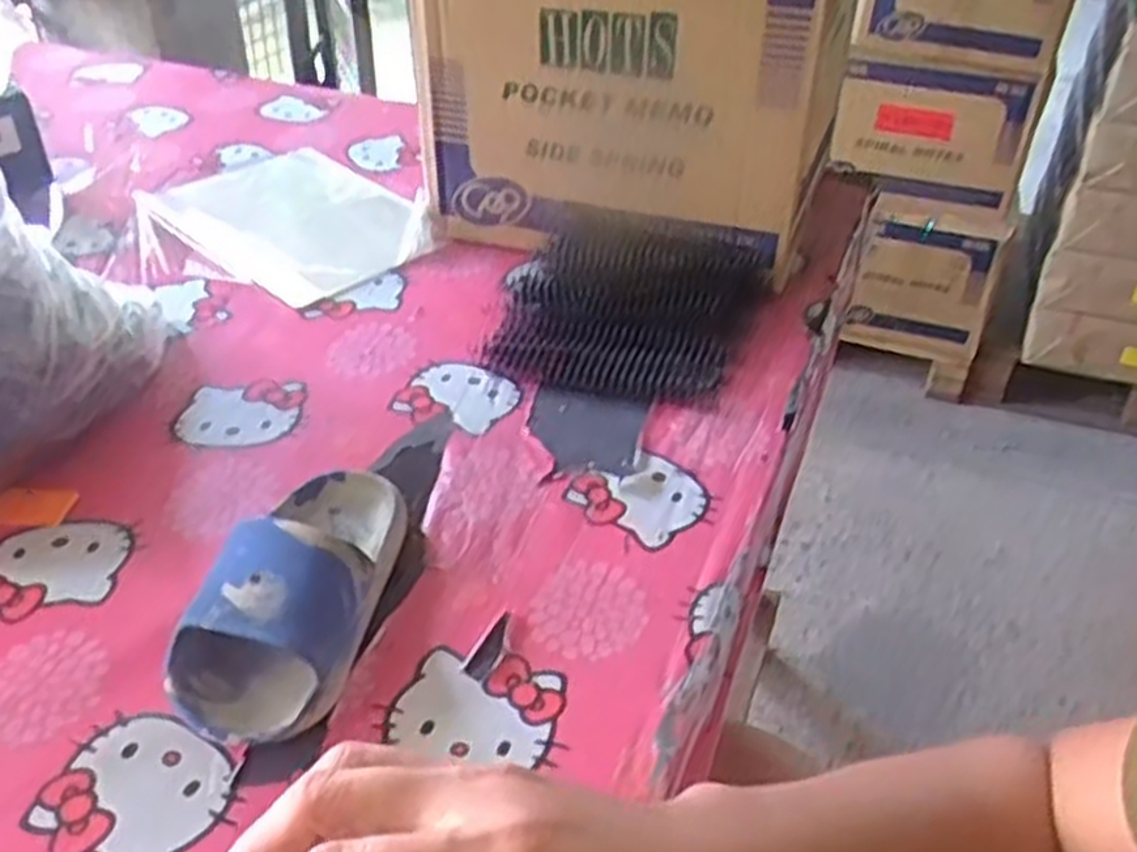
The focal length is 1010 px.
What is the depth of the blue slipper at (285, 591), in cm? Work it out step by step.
Opposite edges: (350, 471), (223, 744)
True size across the line of sight ≈ 15.2 cm
Apparent size = √((350 - 223)² + (744 - 471)²) = 301 px
Depth = focal length × true size / apparent size = 1010 × 15.2 / 301 = 51.0 cm
